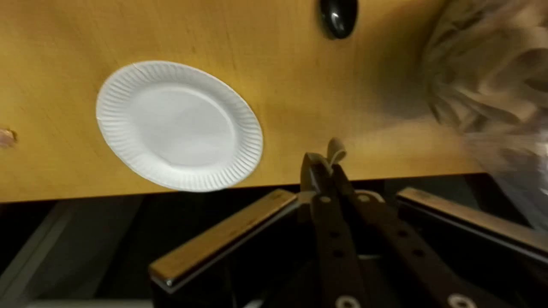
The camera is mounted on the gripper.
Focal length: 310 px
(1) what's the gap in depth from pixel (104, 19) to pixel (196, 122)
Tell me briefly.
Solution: Roughly 78 millimetres farther from the camera.
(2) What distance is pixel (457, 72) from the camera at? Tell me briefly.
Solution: I'd say 237 millimetres.
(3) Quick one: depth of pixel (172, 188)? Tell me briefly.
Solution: Approximately 506 millimetres.
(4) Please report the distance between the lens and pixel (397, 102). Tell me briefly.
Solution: I'd say 376 millimetres.
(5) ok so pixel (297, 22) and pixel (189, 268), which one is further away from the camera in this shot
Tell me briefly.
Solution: pixel (297, 22)
